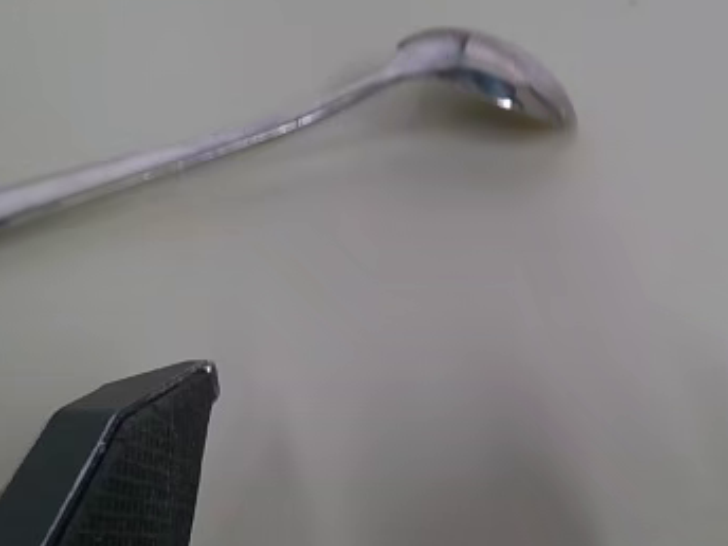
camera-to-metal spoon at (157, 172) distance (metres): 0.154
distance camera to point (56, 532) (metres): 0.062
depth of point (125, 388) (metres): 0.085
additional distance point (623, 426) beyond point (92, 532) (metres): 0.061
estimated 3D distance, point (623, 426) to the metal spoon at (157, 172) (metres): 0.092
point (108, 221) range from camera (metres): 0.146
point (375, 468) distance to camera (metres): 0.118
